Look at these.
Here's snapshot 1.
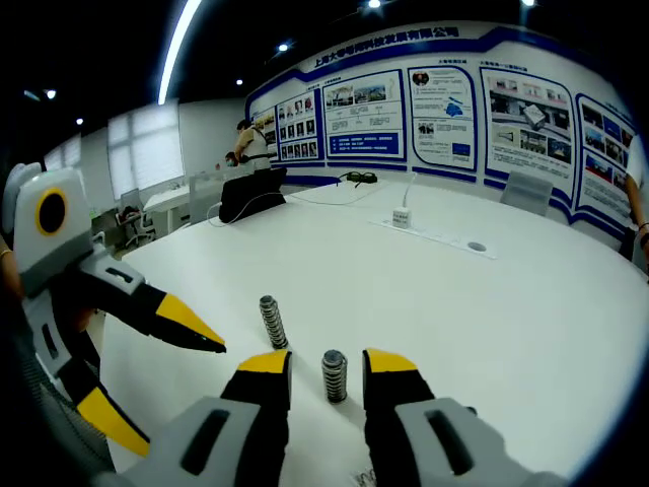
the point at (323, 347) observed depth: 186 millimeters
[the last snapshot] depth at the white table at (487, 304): 206 millimeters
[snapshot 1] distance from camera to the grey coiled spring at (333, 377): 117 millimeters
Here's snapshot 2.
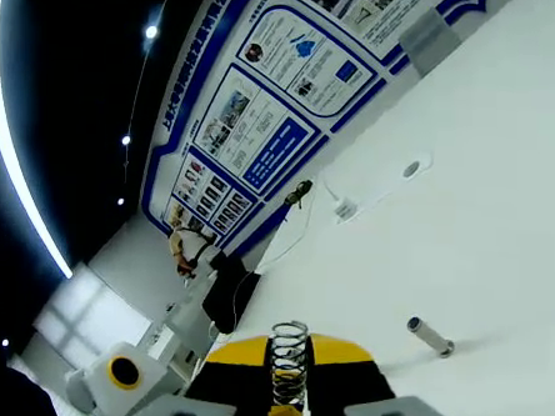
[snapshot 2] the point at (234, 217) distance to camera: 3650 millimeters
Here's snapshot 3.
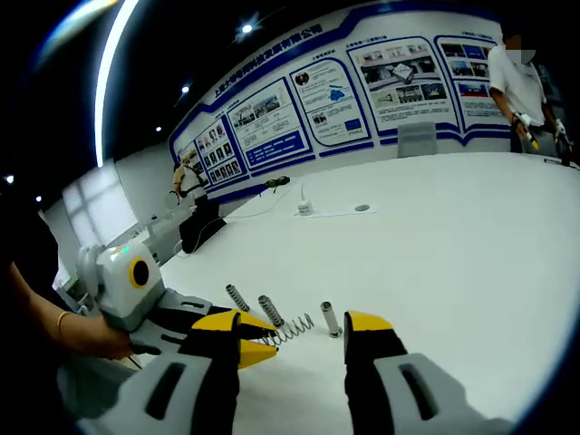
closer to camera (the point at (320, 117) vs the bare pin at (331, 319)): the bare pin at (331, 319)
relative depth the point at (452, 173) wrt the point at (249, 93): -1722 millimeters
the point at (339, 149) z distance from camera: 2117 millimeters
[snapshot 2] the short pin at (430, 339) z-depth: 156 millimeters
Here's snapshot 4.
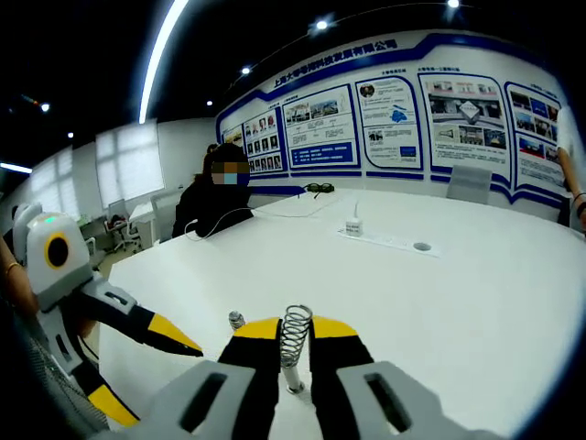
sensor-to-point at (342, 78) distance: 1787 millimeters
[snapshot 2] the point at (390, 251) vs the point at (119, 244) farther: the point at (119, 244)
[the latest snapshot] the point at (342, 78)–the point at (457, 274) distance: 2462 millimeters
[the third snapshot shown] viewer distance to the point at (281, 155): 2557 millimeters
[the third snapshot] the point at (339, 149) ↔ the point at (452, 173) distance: 1793 millimeters
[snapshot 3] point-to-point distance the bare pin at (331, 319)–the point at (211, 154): 3706 millimeters
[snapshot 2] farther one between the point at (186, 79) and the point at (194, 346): the point at (186, 79)
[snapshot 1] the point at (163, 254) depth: 403 millimeters
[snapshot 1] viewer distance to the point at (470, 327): 182 millimeters
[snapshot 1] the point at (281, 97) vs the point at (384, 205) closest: the point at (384, 205)
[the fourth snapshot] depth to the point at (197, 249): 487 millimeters
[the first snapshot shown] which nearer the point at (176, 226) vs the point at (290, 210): the point at (290, 210)
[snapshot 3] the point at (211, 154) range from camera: 3213 millimeters
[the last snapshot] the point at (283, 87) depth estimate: 2417 millimeters
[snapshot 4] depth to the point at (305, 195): 1023 millimeters
